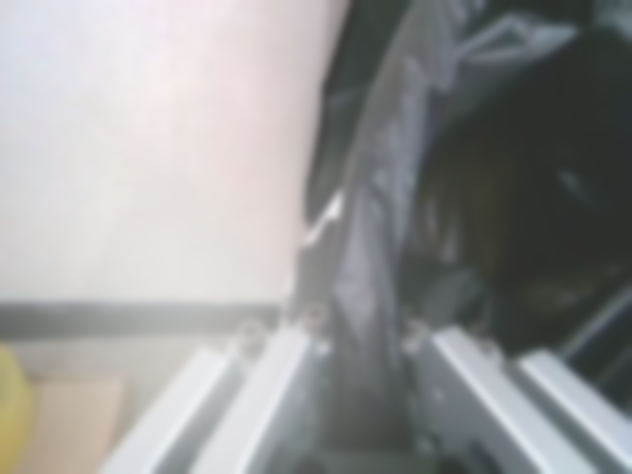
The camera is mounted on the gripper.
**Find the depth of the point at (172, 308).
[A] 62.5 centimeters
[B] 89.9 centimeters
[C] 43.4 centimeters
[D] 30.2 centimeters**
[C] 43.4 centimeters

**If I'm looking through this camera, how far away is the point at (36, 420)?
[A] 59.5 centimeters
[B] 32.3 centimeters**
[B] 32.3 centimeters

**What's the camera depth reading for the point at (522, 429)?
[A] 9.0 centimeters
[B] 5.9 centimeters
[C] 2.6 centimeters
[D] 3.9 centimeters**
[B] 5.9 centimeters

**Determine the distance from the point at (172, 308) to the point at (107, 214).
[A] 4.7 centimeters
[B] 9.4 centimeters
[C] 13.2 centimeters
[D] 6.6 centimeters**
[C] 13.2 centimeters

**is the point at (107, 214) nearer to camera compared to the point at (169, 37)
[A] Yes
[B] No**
[B] No

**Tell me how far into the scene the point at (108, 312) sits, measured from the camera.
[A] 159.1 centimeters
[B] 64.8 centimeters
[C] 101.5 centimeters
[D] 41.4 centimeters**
[D] 41.4 centimeters

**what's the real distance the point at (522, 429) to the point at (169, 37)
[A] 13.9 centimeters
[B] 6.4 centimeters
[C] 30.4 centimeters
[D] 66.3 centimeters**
[C] 30.4 centimeters

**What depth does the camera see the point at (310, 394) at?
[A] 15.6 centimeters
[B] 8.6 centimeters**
[B] 8.6 centimeters

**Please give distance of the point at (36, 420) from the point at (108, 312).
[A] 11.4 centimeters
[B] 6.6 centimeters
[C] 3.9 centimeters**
[A] 11.4 centimeters

